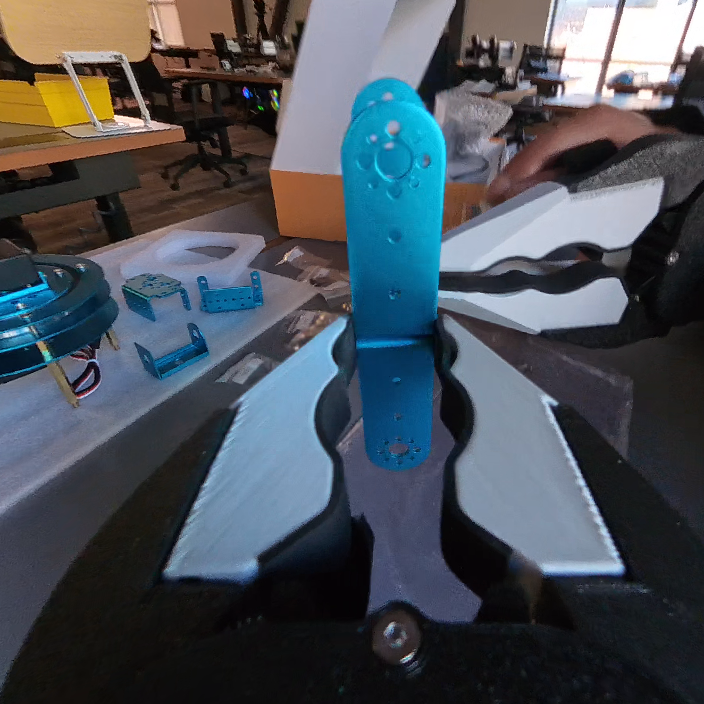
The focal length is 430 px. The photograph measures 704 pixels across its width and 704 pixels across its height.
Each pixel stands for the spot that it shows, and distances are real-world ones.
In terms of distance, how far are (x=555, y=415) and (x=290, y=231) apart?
1.817ft

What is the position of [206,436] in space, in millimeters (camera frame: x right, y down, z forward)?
(-28, 17, 90)

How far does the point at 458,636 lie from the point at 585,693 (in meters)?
0.014

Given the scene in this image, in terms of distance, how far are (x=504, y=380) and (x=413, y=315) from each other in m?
0.039

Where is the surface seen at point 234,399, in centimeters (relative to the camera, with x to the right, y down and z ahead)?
(-8.5, 3.5, 33.2)

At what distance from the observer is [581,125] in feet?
0.585

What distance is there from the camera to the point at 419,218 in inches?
4.32

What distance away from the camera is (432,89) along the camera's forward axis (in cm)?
201.1

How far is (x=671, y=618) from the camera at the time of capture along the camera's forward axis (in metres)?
0.052

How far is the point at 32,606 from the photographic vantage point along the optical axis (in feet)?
0.724

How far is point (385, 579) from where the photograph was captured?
0.214m

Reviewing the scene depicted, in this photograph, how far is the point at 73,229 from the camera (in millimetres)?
2732

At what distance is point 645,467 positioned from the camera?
25.6 centimetres

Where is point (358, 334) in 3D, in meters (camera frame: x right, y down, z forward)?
(0.003, -0.005, 0.133)

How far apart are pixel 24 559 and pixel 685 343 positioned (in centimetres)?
50.5

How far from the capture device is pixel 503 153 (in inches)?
25.85
